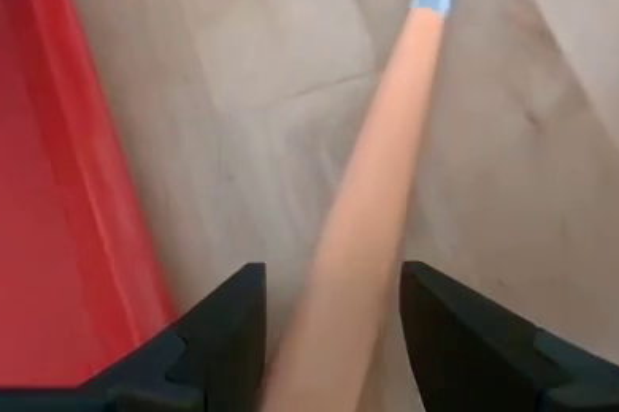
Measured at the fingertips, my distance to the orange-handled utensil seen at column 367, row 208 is 1.9 cm.
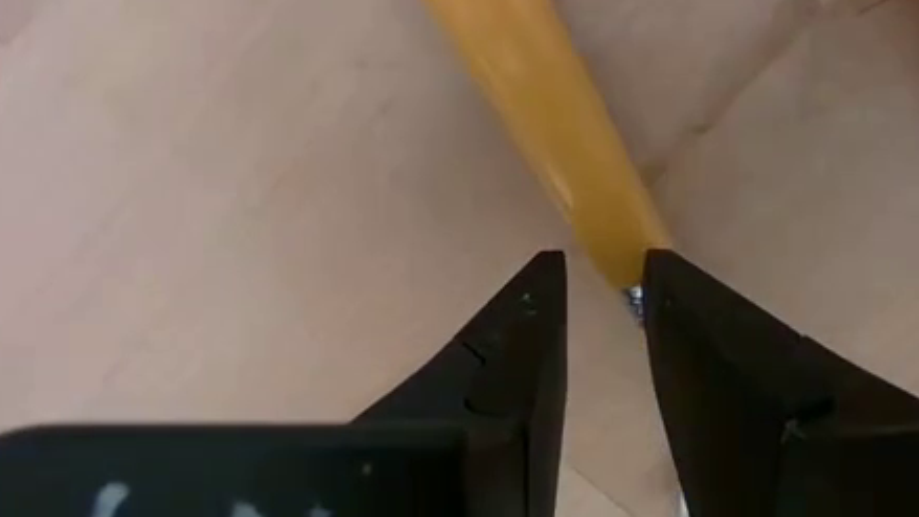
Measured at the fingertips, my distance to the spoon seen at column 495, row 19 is 4.6 cm.
